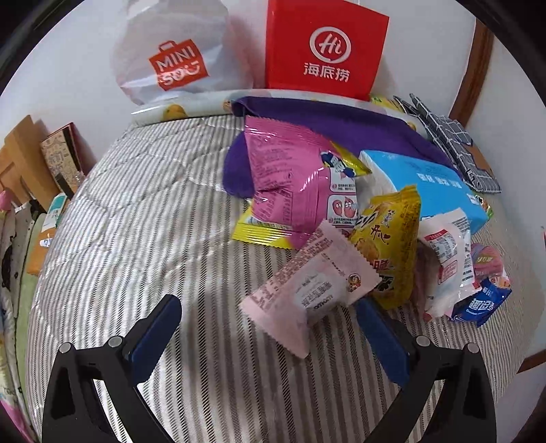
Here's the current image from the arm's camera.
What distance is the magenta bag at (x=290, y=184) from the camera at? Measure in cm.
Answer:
12.9 centimeters
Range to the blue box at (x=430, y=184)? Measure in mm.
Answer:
136 millimeters
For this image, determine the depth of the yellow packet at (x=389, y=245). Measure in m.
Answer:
0.101 meters
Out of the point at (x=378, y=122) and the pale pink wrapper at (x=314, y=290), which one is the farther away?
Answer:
the point at (x=378, y=122)
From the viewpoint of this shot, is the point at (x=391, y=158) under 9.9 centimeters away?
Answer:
no
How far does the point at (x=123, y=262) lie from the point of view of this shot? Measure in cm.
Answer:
14.3 centimeters
